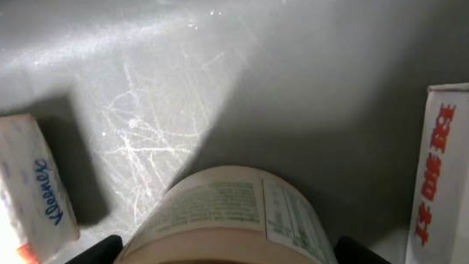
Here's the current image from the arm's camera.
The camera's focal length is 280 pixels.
Q: On which side of the Kleenex tissue pack do the gripper's jaws appear in the photo, left or right? Return JSON.
A: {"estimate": "right"}
Q: In the camera view, which horizontal direction from the gripper is the basket at (339, 74) in? Return JSON.
A: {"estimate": "right"}
Q: The Kleenex tissue pack: which way does the jar have to move to get there, right or left? Return JSON.
A: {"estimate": "left"}
